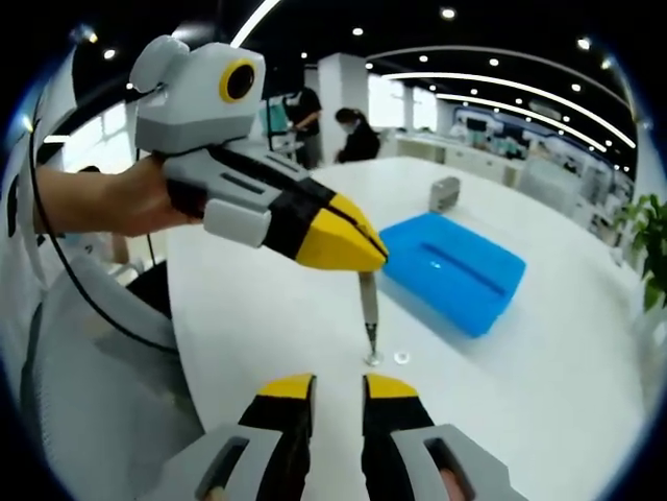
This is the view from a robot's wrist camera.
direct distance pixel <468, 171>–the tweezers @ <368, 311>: 284.7cm.
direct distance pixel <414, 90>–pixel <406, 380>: 617.1cm.
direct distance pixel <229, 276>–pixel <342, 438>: 25.5cm.
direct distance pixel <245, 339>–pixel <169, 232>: 45.3cm.
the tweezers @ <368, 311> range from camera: 14.0cm.
